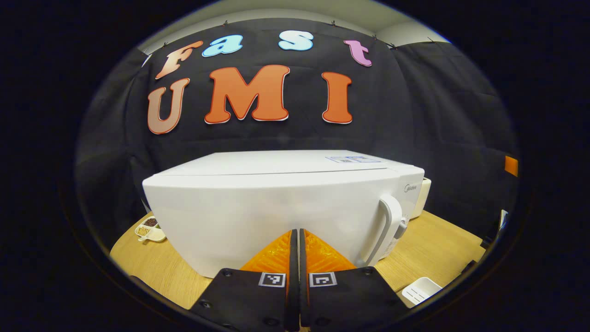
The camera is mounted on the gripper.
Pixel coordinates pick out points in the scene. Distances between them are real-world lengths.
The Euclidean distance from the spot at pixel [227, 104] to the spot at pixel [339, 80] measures 22.8 in.
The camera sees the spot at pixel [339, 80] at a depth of 24.6 in.
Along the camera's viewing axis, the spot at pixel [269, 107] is 23.7 in out.
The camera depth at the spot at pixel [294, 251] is 4.2 in.
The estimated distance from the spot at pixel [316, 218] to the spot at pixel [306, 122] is 23.0 in.
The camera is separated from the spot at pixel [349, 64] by 23.9 in.
